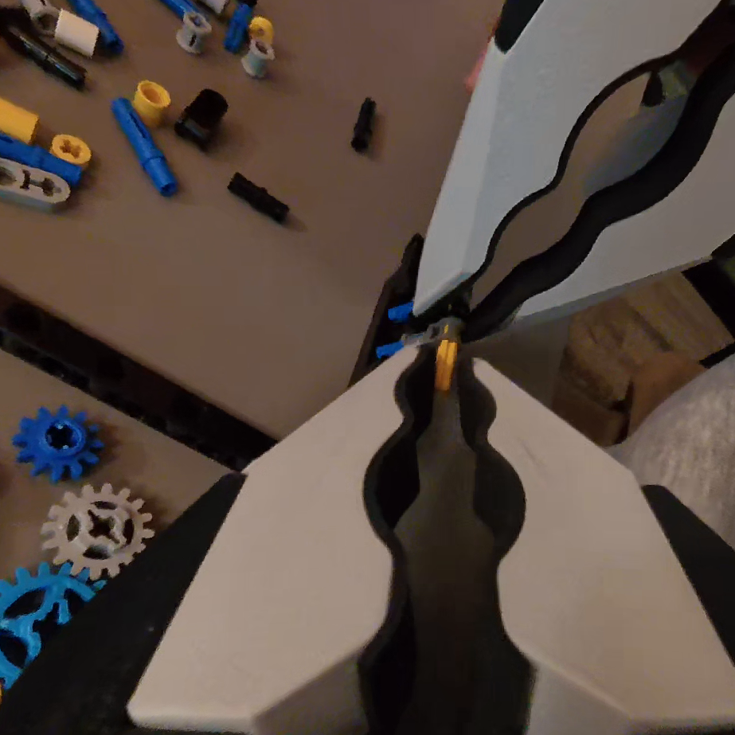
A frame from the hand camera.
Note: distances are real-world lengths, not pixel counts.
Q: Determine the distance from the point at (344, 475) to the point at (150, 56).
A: Around 142mm, point to point.
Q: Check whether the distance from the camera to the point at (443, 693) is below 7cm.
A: No.
